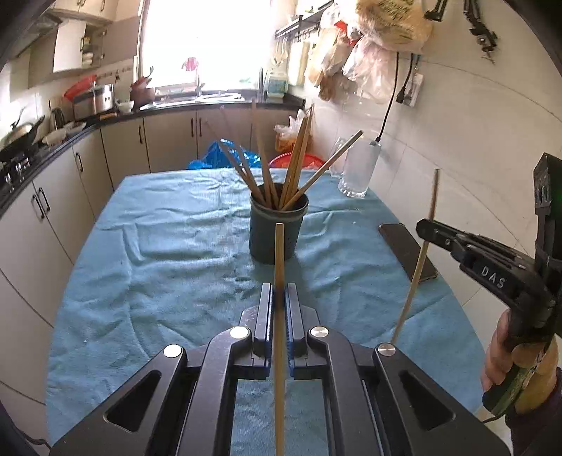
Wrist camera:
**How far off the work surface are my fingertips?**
14.5 centimetres

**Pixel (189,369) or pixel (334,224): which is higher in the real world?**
Pixel (189,369)

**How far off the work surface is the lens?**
25.6 centimetres

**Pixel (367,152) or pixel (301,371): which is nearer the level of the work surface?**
Pixel (367,152)

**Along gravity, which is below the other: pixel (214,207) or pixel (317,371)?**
Pixel (214,207)

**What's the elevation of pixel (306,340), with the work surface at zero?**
17.4 centimetres

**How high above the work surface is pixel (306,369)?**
17.6 centimetres

